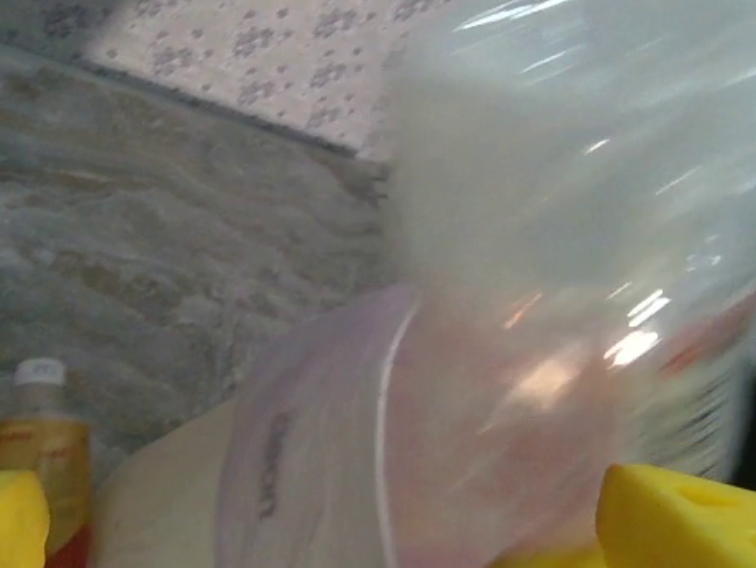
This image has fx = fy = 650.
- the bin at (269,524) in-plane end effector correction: 2.0 cm left, then 14.9 cm down
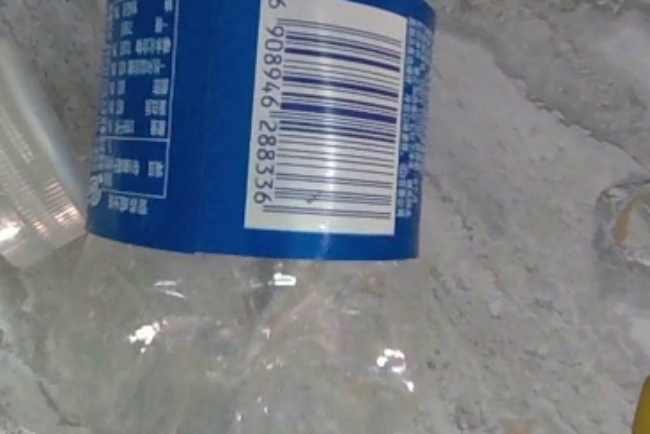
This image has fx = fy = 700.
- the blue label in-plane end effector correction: 0.8 cm left, then 3.7 cm up
